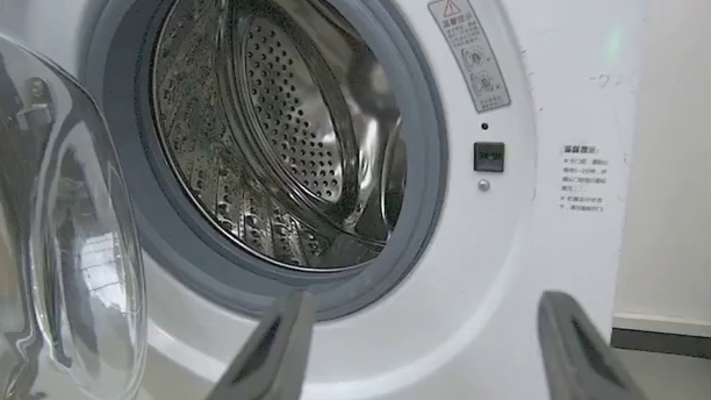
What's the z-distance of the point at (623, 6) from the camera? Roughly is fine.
About 13 inches
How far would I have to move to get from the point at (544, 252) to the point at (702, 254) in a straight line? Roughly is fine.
About 23 inches
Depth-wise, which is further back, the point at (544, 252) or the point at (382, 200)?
The point at (382, 200)
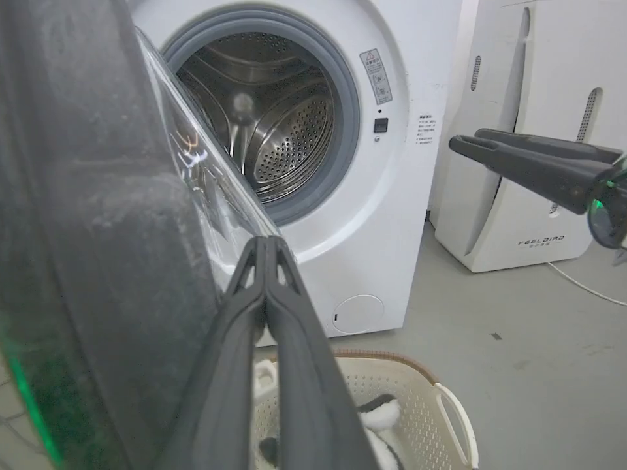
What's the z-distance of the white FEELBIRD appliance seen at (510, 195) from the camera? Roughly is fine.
About 33 inches
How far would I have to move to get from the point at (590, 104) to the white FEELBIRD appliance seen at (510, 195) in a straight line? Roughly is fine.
About 10 inches
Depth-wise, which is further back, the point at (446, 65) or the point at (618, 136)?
The point at (618, 136)
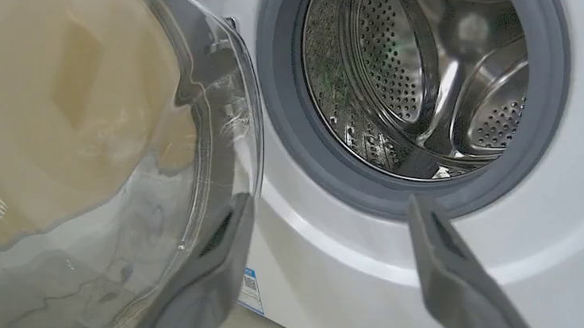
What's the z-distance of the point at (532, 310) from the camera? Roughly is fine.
About 15 inches
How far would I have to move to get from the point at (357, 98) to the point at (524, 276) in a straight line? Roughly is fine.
About 21 inches
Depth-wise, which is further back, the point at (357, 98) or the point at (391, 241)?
The point at (357, 98)
